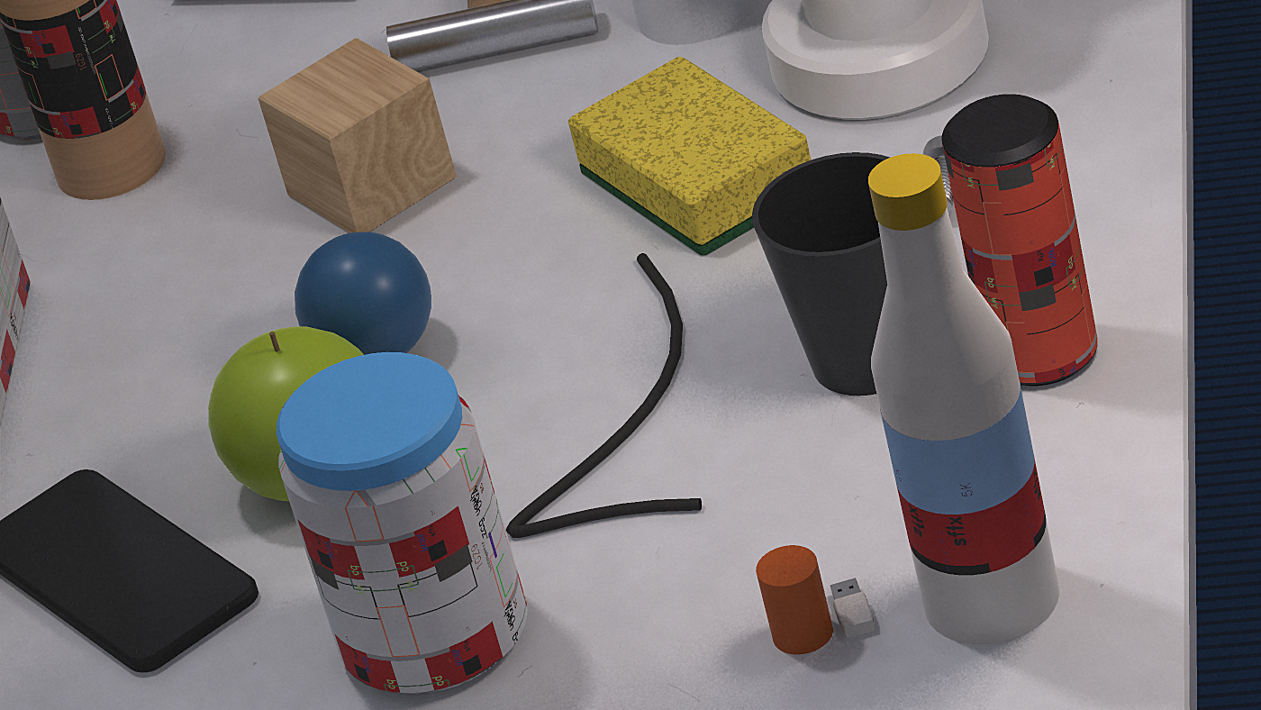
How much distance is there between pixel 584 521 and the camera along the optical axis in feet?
6.761

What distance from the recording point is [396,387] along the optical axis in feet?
6.391

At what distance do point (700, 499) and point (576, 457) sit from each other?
78mm

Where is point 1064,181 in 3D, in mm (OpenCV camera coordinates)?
(196, -78, 2020)

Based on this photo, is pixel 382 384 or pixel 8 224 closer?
pixel 382 384

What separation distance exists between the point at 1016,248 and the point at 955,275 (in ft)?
0.593

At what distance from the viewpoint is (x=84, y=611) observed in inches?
81.67

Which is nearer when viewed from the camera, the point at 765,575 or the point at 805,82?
the point at 765,575

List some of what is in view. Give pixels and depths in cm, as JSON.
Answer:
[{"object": "bottle", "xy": [955, 423], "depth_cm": 186.7}, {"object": "ball", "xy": [365, 293], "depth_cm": 214.8}]

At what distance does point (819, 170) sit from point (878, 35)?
0.629 ft

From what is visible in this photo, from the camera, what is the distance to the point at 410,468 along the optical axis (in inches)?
75.47

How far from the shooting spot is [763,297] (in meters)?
2.173

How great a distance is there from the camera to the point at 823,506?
2.037 metres

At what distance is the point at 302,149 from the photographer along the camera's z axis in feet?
7.476

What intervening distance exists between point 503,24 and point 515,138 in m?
0.080

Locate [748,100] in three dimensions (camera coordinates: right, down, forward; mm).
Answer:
(59, -128, 2248)

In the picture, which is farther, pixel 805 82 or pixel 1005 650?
pixel 805 82

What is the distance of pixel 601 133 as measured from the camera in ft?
7.386
